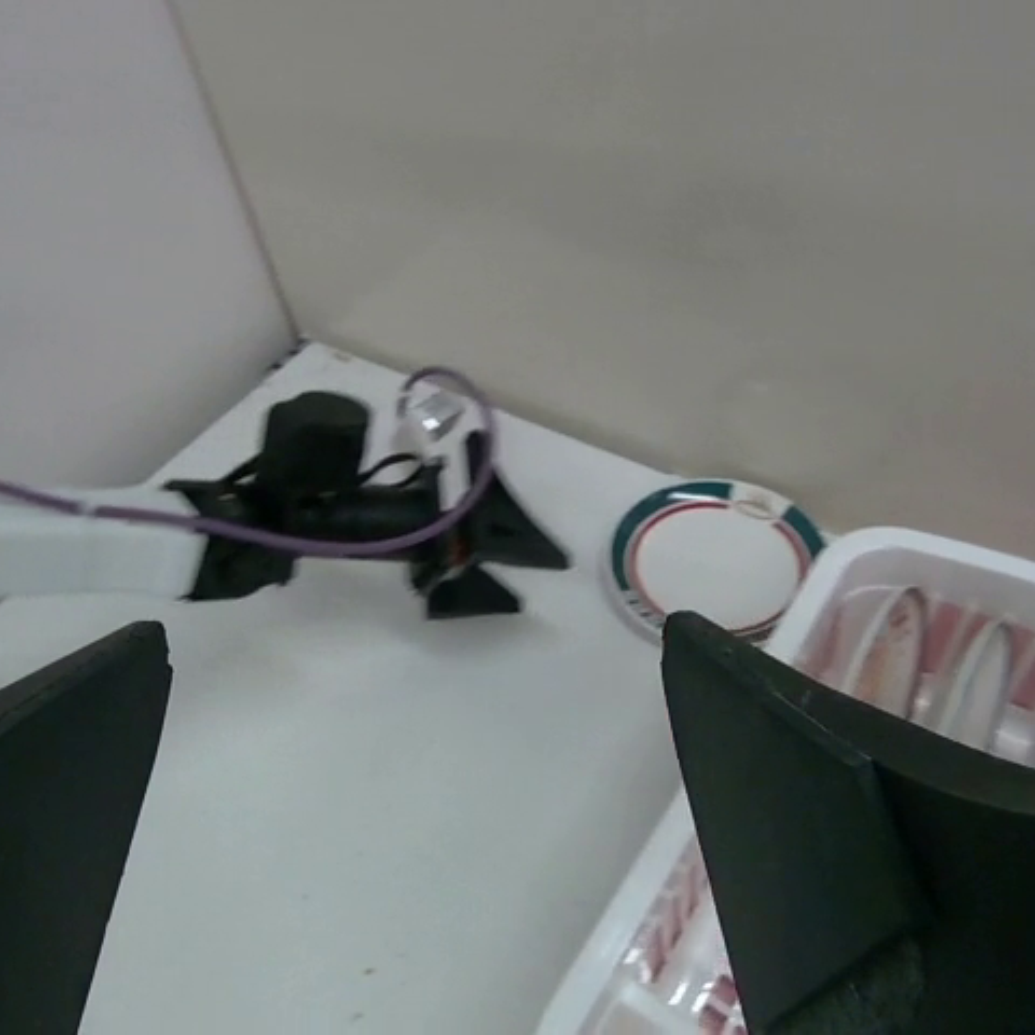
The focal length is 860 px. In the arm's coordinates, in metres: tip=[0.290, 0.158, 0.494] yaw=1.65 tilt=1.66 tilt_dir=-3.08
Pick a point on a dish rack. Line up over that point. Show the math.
Dish rack: at (647, 975)
Spot straight below the gripper: below the image
Offset right in the image ≈ 0.053 m
Offset up in the image ≈ 0.056 m
Image right, in the arm's axes = (cos(yaw), sin(yaw)) = (cos(1.65), sin(1.65)) = (-0.079, 0.997)
Image up, in the arm's axes = (-sin(yaw), cos(yaw)) = (-0.997, -0.079)
Move = offset right * image right + offset up * image up = 0.053 * (-0.079, 0.997) + 0.056 * (-0.997, -0.079) = (-0.060, 0.048) m
Goal = tip + move = (0.290, 0.158) + (-0.060, 0.048) = (0.230, 0.206) m
Length of the move = sqrt((-0.060)^2 + 0.048^2) = 0.077 m
Lined up already (within 0.02 m)? 0.077 >= 0.02, so no
